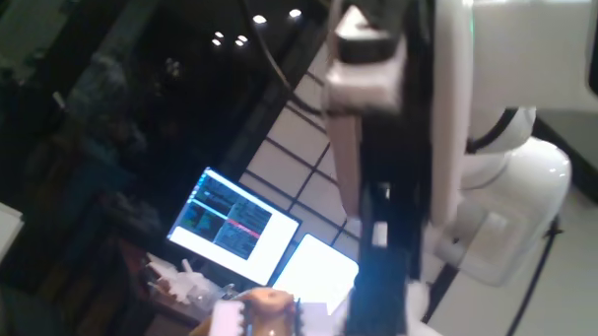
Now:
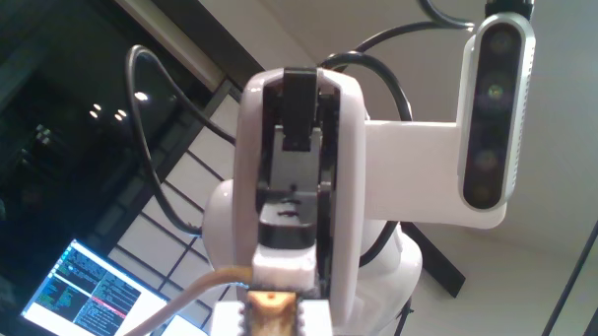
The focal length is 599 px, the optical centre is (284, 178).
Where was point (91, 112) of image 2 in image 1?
[213, 41]
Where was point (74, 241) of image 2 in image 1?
[208, 169]
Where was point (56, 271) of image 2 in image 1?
[194, 197]
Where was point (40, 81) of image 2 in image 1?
[164, 15]
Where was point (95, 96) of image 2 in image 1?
[214, 24]
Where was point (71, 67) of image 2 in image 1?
out of view
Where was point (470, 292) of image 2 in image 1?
out of view
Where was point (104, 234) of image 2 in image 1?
[235, 160]
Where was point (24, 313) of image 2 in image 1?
[169, 236]
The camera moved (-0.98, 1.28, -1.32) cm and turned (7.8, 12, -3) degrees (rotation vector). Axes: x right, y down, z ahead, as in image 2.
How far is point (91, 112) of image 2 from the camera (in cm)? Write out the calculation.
In image 1: (213, 41)
Lens distortion: small
Without the rotation = (213, 41) rotated by (-7.8, -12, 3) degrees = (89, 114)
Parallax in x = 89 - 91 = -2 px, too small to triangulate
Depth by eye ≈ 292.9 cm
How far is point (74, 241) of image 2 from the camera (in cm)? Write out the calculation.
In image 1: (208, 169)
Lens distortion: small
Without the rotation = (208, 169) rotated by (-7.8, -12, 3) degrees = (72, 245)
Parallax in y = 245 - 241 = 4 px, too small to triangulate
Depth by eye ≈ 239.3 cm
